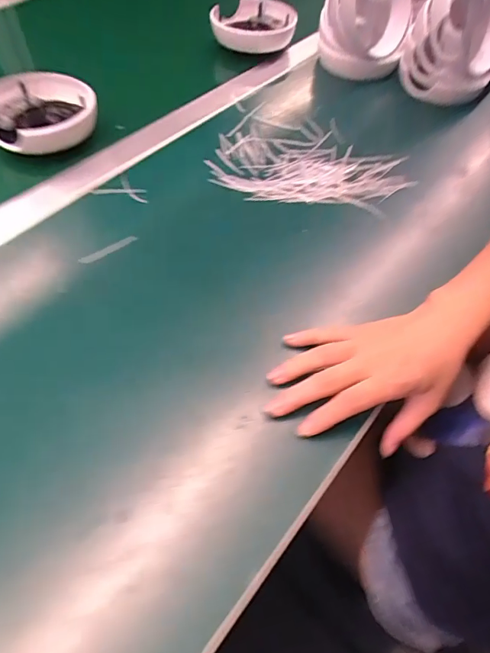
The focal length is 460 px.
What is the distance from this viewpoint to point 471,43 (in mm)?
623

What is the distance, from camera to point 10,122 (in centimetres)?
49.7

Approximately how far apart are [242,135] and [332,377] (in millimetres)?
340

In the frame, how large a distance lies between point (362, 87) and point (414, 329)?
44.4cm

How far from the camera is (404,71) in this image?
63.1 centimetres

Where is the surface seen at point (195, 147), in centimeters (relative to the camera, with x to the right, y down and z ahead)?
(-5.6, -20.4, 53.1)

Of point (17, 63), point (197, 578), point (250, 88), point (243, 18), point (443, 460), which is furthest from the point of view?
point (197, 578)

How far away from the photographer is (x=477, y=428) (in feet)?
1.262

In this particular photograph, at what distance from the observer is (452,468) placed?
15.32 inches

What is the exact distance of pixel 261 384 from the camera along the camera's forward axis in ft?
2.606

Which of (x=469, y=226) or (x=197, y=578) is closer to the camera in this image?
(x=469, y=226)

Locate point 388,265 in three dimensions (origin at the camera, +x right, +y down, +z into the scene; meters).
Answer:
(0.235, -0.100, 0.746)

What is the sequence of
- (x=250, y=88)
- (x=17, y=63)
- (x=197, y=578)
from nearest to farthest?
(x=250, y=88) → (x=17, y=63) → (x=197, y=578)

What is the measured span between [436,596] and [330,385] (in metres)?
0.216

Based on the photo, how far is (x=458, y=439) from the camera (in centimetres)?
38.6

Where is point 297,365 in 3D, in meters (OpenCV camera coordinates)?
(0.039, 0.029, 0.341)

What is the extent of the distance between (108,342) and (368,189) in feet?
1.213

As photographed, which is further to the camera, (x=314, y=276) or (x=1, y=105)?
(x=314, y=276)

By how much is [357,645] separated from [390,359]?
0.553 metres

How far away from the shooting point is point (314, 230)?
22.46 inches

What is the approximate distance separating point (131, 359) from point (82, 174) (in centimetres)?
26.0

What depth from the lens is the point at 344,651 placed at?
0.656m
